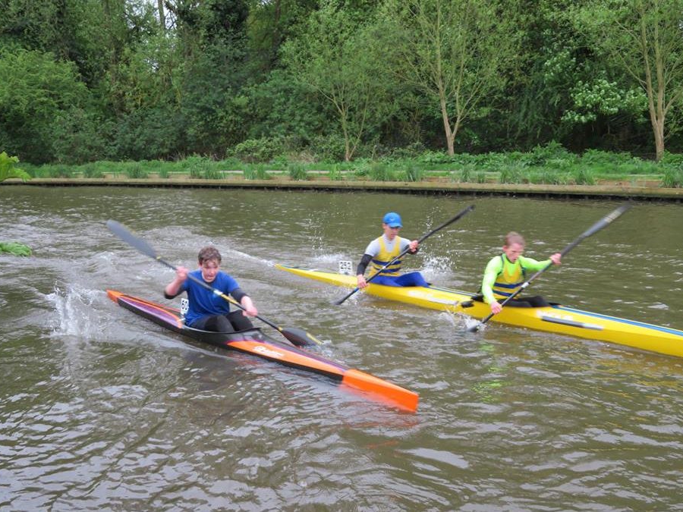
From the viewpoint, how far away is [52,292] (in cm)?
964

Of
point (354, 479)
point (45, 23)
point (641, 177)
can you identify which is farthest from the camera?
point (45, 23)

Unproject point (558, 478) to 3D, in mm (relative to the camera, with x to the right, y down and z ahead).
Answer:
(1581, 1616, 4389)

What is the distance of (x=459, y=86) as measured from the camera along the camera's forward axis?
25.8 m

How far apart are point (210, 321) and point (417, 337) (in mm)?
2490

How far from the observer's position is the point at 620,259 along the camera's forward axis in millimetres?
10884

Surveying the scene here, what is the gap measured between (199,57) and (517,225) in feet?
90.5

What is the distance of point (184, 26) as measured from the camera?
120 ft

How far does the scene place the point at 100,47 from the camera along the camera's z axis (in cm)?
3911

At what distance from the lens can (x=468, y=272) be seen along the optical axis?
10.5 m

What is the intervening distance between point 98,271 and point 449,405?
7.89 m

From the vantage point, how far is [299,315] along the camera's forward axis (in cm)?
847

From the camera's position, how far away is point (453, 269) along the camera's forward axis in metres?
10.8

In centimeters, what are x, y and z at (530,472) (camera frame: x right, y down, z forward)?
(140, 160, 447)

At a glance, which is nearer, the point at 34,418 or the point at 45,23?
the point at 34,418

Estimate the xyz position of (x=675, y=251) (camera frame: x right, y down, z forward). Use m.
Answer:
(6.20, -0.08, 11.20)

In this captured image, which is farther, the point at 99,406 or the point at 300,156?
the point at 300,156

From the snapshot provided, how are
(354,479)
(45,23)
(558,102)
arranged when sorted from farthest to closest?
(45,23), (558,102), (354,479)

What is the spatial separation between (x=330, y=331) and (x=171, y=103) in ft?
110

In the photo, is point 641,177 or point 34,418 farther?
point 641,177

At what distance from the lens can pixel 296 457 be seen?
186 inches

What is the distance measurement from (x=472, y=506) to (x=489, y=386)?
1.96 m

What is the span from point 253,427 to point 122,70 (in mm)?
37457
